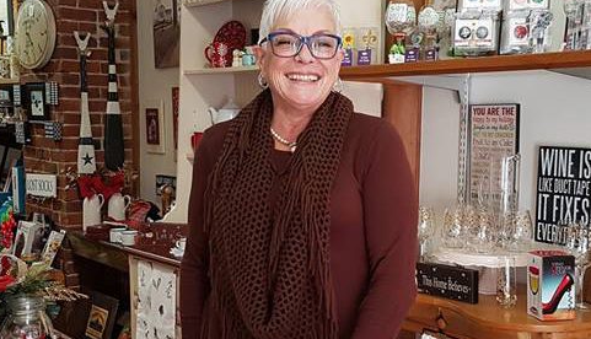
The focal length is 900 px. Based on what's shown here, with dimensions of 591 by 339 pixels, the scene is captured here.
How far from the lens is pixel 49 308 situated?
73.8 inches

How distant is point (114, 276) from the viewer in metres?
5.48

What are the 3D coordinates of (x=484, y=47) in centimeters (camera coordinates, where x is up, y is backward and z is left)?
(38, -283, -60)

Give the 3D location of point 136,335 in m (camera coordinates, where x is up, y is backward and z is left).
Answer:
(-0.78, -4.19, 0.74)

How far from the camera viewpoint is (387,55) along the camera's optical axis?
360 cm

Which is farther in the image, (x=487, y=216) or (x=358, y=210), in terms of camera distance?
(x=487, y=216)

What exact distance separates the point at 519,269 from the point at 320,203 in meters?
1.40

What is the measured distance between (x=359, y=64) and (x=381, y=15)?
11.3 inches

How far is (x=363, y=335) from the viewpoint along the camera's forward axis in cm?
179

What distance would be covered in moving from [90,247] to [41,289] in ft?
10.2

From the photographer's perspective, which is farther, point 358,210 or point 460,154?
point 460,154

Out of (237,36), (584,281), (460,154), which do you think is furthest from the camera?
(237,36)

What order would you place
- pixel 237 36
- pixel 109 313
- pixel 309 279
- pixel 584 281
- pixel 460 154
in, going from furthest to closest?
pixel 109 313 → pixel 237 36 → pixel 460 154 → pixel 584 281 → pixel 309 279

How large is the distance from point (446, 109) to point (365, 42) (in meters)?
0.41

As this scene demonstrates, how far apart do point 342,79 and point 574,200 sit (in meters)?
0.97

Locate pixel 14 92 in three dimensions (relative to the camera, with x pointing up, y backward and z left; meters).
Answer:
(0.50, -5.97, 1.84)

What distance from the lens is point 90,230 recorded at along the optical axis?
5001 millimetres

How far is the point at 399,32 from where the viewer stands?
3.23 metres

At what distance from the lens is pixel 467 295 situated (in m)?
2.74

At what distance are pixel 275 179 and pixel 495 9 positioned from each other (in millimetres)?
1253

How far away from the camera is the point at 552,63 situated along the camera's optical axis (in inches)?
98.8

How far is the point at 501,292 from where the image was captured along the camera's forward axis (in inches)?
110

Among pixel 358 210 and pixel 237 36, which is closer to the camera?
pixel 358 210
